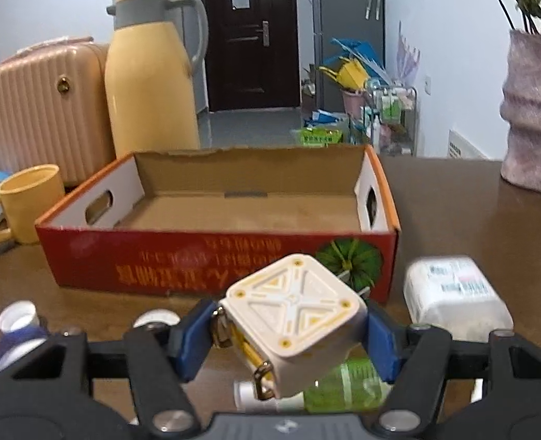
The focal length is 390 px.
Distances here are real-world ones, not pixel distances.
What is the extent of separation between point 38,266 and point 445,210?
20.08 inches

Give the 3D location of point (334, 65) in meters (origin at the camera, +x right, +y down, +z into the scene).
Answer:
(0.475, -1.172, 2.737)

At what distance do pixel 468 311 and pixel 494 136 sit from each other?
1.07 metres

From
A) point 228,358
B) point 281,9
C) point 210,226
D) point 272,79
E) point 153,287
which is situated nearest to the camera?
point 228,358

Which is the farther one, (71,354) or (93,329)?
(93,329)

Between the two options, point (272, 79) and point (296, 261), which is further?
point (272, 79)

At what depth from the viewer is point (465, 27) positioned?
1.19 m

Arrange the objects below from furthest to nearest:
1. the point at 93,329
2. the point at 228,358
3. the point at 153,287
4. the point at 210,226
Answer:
the point at 210,226 > the point at 153,287 > the point at 93,329 > the point at 228,358

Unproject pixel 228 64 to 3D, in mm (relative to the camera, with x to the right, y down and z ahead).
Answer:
(-542, -1945, 4570)

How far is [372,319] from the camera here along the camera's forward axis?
119mm

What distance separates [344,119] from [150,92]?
8.163 ft

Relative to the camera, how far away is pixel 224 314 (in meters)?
0.13

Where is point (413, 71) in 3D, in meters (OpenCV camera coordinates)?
(0.811, -0.852, 1.992)

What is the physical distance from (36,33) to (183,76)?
290.1 cm

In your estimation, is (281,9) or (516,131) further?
(281,9)

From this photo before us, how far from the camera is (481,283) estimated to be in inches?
10.09

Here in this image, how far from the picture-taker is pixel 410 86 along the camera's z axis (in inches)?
81.82

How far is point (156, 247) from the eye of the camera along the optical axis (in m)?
0.31

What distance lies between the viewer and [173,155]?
1.697 feet

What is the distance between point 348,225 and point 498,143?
2.962 ft

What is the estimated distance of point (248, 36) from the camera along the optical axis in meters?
4.39

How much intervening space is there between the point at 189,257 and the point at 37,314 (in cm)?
17.3

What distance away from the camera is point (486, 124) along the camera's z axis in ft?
3.68
